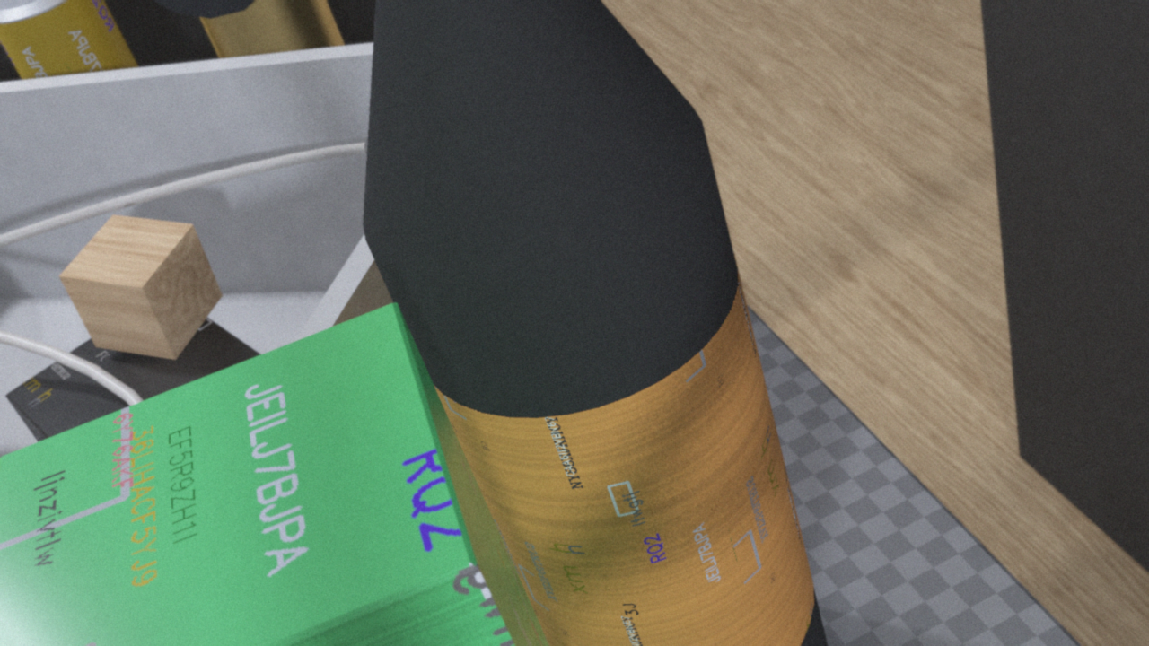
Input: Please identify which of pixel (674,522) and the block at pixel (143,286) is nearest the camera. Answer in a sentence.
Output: Of the block at pixel (143,286) and pixel (674,522), the one nearer the lens is pixel (674,522).
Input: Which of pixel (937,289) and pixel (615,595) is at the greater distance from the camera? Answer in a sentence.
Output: Between pixel (937,289) and pixel (615,595), the object deeper in the scene is pixel (937,289).
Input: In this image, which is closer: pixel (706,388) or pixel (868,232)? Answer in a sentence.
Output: Out of pixel (706,388) and pixel (868,232), closest to the camera is pixel (706,388).
